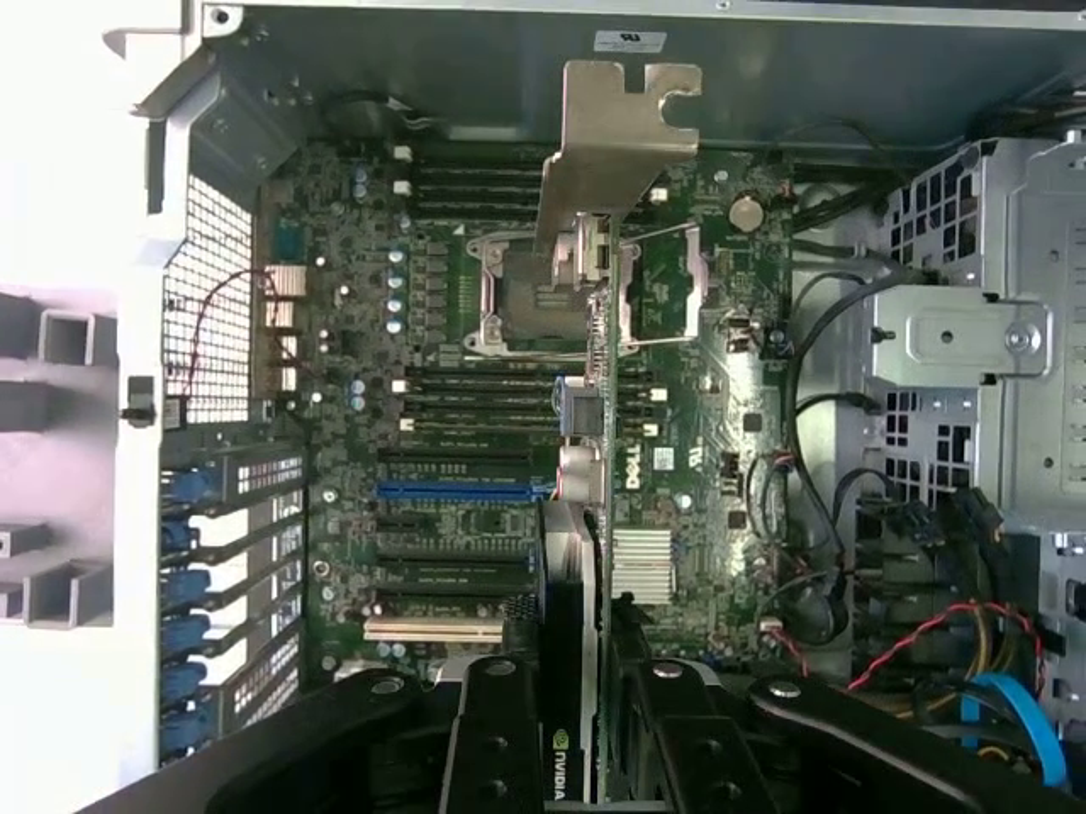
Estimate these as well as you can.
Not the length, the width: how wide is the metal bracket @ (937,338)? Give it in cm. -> About 4.7 cm across.
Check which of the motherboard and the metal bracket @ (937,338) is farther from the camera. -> The more distant is the motherboard.
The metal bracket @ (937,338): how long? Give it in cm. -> That's around 8.7 cm.
